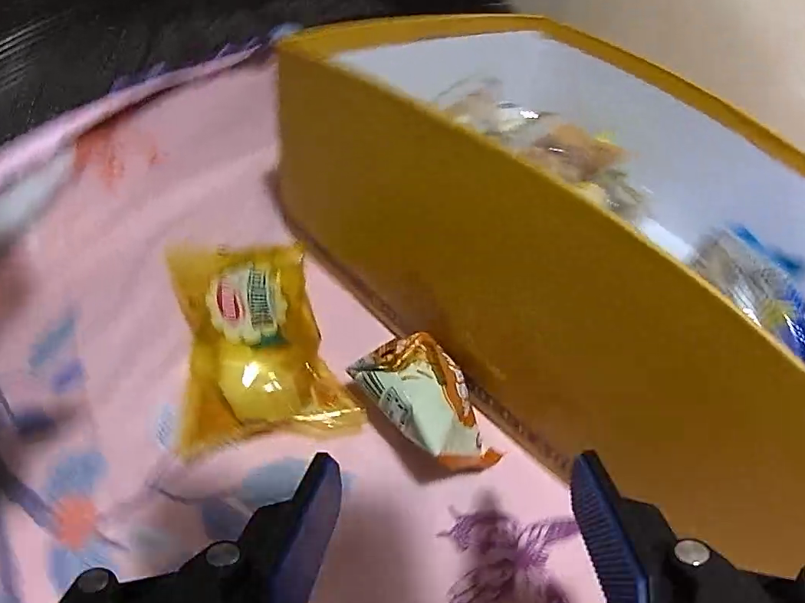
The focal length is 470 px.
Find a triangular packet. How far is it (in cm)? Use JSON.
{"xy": [429, 404], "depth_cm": 16.3}
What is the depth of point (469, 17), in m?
0.251
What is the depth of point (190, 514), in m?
0.160
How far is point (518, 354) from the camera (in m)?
0.168
